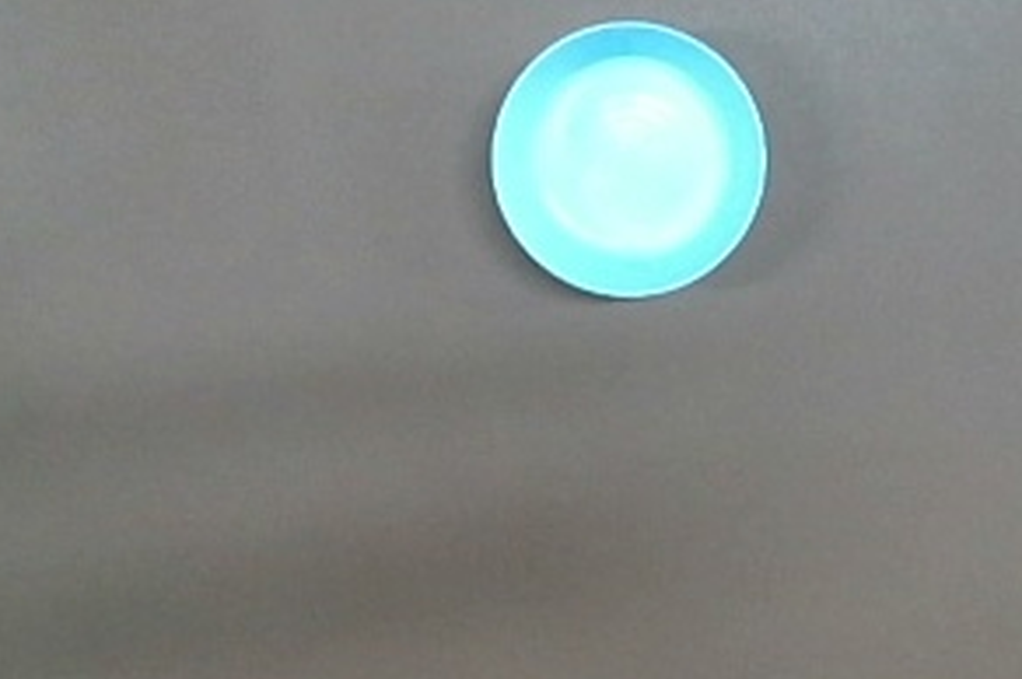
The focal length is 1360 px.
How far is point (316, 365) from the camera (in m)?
0.653
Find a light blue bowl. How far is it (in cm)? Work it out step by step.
Location: (624, 152)
Edges: (628, 22), (628, 295)
Size in pixels = 295 - 22 = 273 px
True size: about 12.2 cm
Distance = focal length * true size / size in pixels = 1360 * 12.2 / 273 = 60.8 cm
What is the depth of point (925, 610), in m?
0.665
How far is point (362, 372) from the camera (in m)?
0.653
